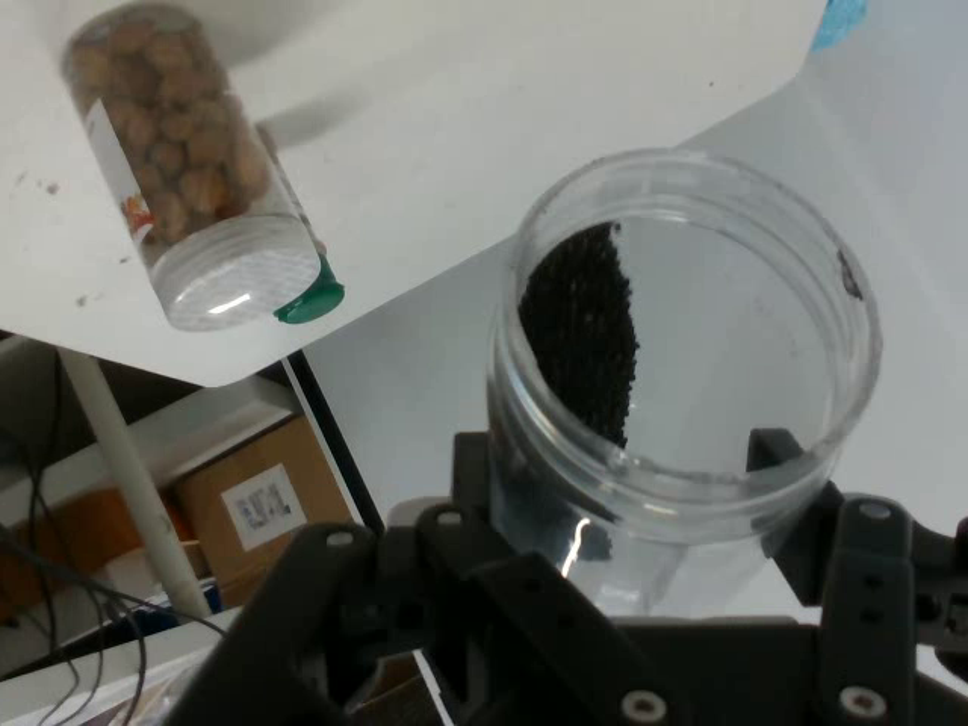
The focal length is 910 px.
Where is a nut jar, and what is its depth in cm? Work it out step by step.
Pixel: (189, 182)
Edges: (114, 196), (254, 133)
Size in the image = √((254 − 114)² + (196 − 133)²) = 154 px
True size ≈ 6.1 cm
Distance = focal length × true size / size in the image = 910 × 6.1 / 154 = 36.0 cm
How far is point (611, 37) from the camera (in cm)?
58.3
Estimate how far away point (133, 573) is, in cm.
124.6
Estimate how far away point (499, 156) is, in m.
0.67
